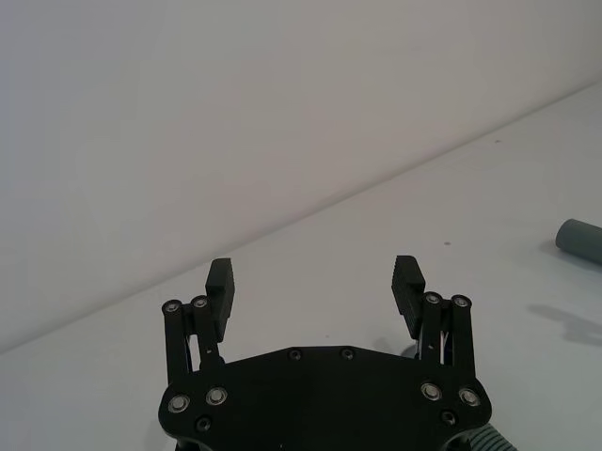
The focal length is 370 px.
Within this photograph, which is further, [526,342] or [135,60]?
[135,60]

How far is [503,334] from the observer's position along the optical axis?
0.275m

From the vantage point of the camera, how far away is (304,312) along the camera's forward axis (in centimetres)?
33.0

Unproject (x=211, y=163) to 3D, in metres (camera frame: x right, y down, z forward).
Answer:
(-0.100, -0.070, 0.414)

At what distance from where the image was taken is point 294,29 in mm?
385

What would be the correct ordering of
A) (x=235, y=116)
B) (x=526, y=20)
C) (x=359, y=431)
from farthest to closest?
1. (x=526, y=20)
2. (x=235, y=116)
3. (x=359, y=431)

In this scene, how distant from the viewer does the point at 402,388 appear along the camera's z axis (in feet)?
0.348

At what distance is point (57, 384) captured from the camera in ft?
1.071

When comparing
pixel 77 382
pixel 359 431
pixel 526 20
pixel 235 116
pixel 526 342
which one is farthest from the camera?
pixel 526 20

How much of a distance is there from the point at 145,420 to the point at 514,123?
2.222 ft

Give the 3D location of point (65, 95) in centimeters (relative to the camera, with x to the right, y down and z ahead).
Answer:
(-20.6, -11.5, 32.2)

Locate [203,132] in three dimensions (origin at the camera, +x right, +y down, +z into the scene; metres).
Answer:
(-0.103, -0.100, 0.393)

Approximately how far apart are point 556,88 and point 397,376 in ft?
2.472

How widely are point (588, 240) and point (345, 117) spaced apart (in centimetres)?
28.7

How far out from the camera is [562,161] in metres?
0.481

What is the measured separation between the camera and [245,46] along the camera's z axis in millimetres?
370

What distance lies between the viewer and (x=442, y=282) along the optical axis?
1.088 feet

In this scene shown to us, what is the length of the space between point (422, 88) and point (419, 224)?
209 mm

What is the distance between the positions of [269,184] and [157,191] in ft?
0.434

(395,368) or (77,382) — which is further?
(77,382)

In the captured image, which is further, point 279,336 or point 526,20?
point 526,20

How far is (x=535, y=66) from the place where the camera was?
59.9cm

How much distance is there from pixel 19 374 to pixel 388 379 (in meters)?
0.391
